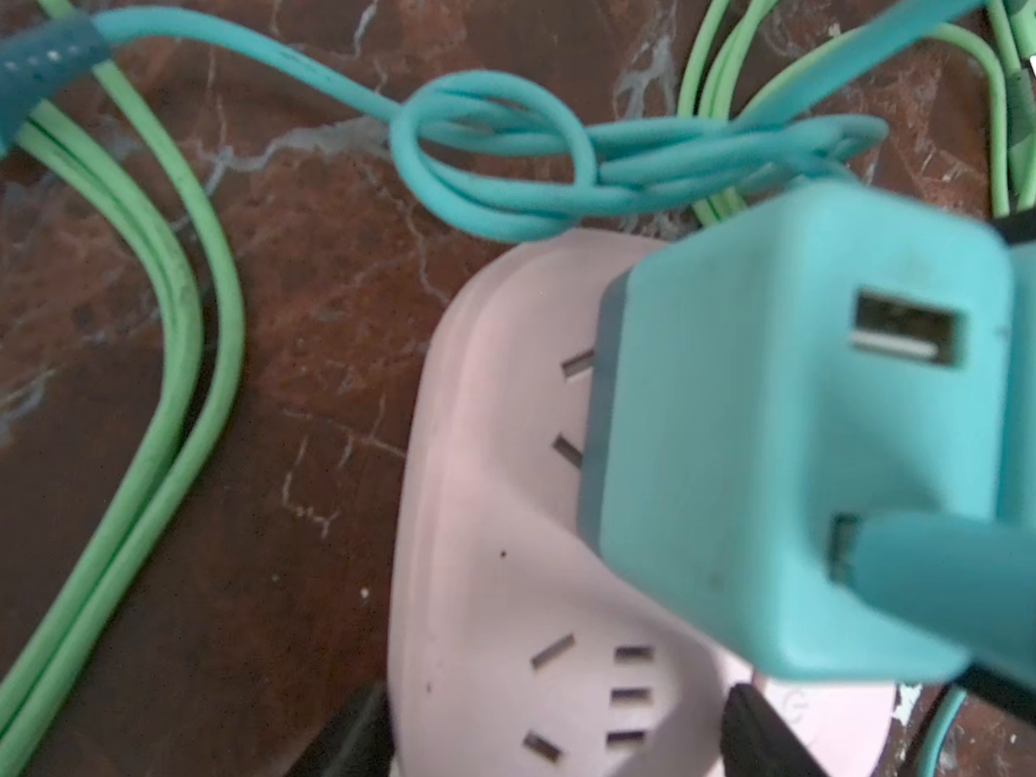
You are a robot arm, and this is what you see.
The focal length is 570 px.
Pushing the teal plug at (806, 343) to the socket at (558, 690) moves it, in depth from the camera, farther
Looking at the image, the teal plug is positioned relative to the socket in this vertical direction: up.
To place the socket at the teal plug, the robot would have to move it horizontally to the right in the image.
